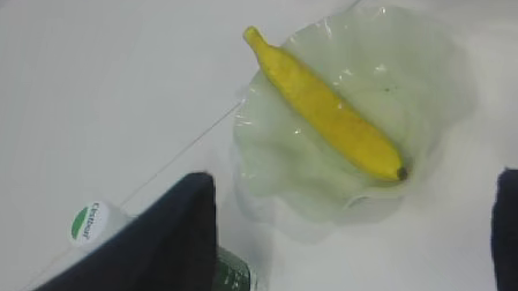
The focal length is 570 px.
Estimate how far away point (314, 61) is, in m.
0.575
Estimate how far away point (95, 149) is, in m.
0.683
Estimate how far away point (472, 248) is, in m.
0.437
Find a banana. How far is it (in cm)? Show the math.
Position in the image: (345, 129)
Endpoints: (244, 39), (401, 179)
Apparent size = sqrt((401 - 244)^2 + (179 - 39)^2) = 210 px
Actual size: about 19.5 cm
Depth = focal length * actual size / apparent size = 570 * 19.5 / 210 = 52.9 cm
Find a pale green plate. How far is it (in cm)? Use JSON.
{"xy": [389, 60], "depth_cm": 56.4}
